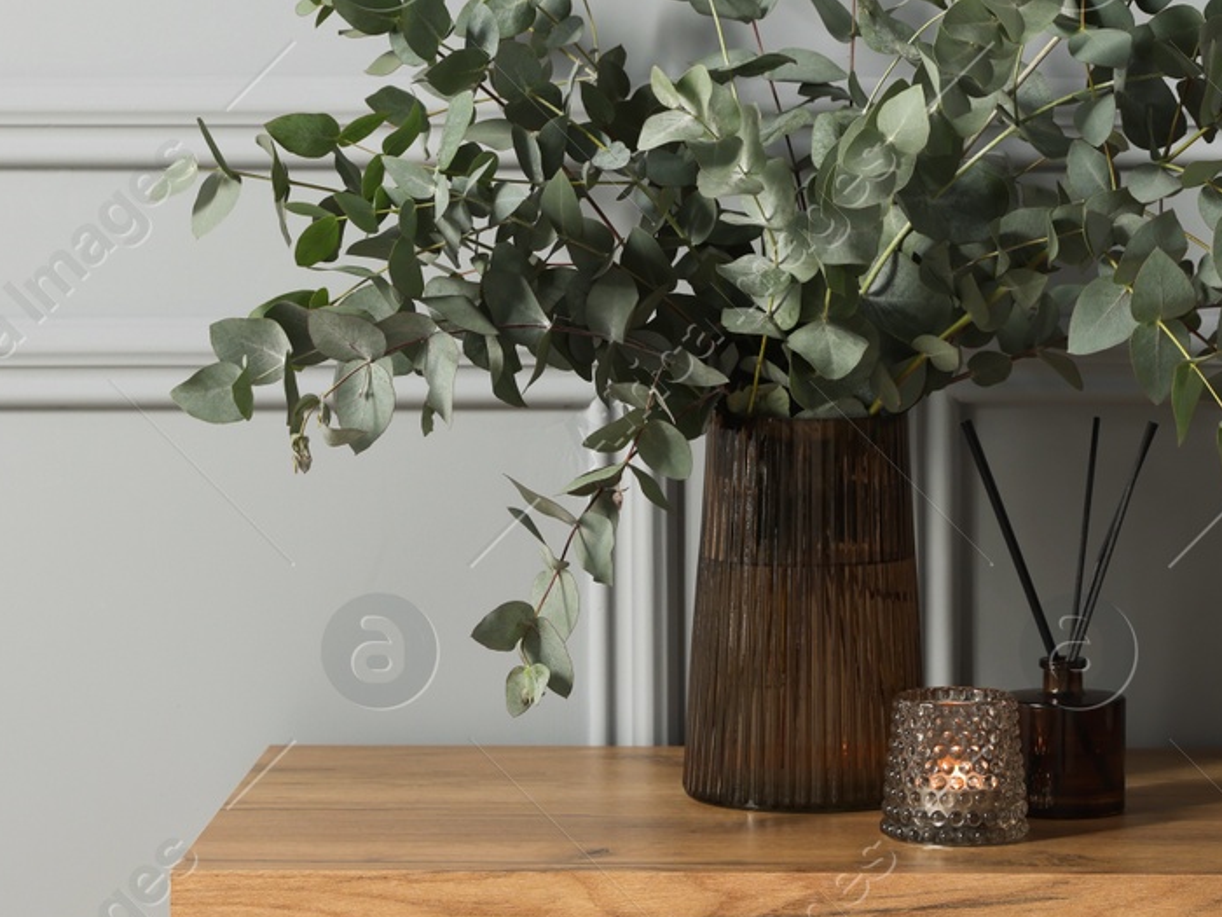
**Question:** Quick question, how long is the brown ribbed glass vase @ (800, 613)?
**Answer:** 0.21 meters

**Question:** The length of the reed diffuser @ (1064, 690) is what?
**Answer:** 0.21 meters

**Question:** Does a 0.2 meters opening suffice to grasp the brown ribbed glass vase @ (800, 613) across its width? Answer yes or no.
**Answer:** Yes

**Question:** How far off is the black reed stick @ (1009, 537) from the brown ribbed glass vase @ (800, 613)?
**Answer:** 0.13 meters

